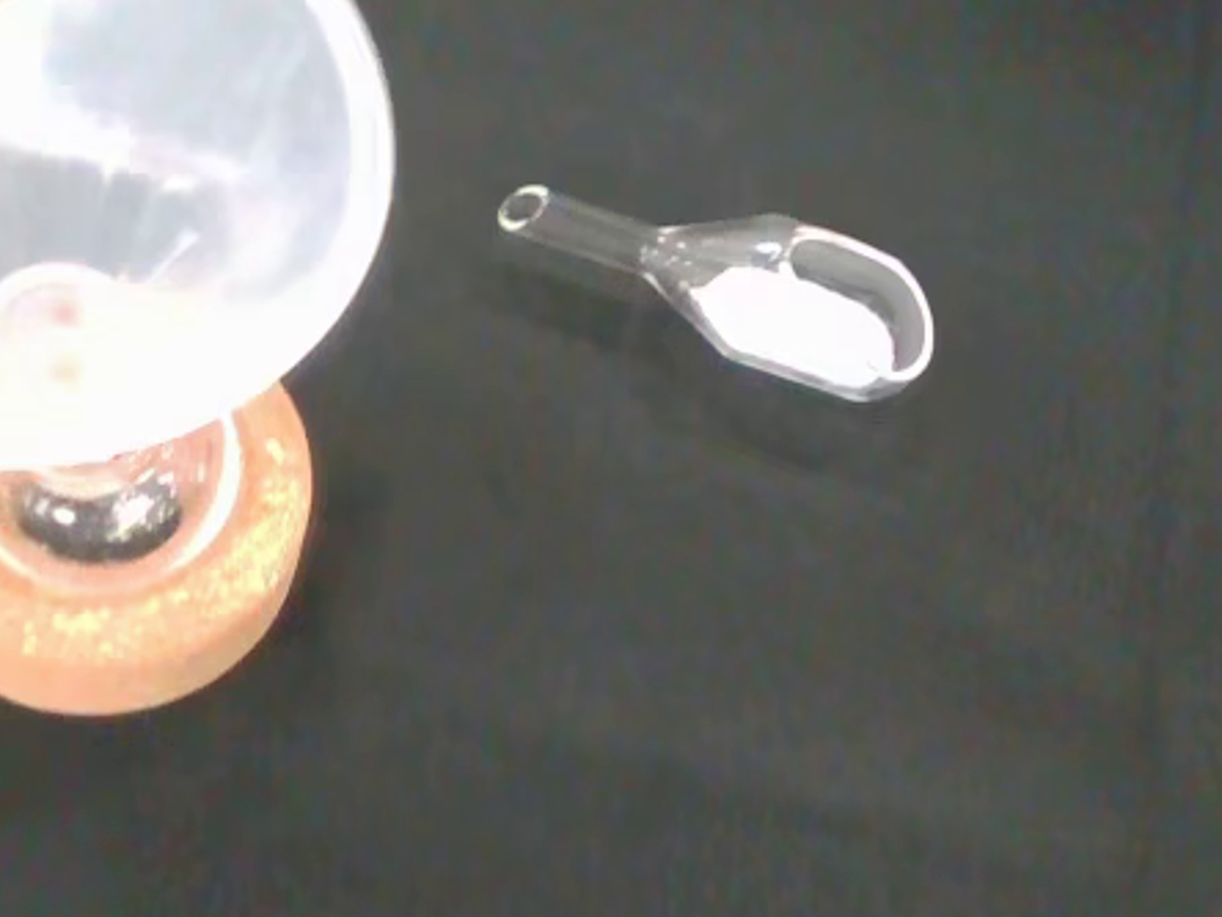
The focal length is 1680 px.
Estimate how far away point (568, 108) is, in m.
0.416
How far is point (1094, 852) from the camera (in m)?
0.385
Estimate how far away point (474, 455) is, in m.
0.376
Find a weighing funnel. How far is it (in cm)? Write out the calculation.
Position in the image: (772, 301)
Opposite edges: (501, 203), (931, 347)
Span in pixels = √((931 − 501)² + (347 − 203)²) = 453 px
Actual span ≈ 10.9 cm
Distance from the camera = focal length × actual span / span in pixels = 1680 × 10.9 / 453 = 40.4 cm
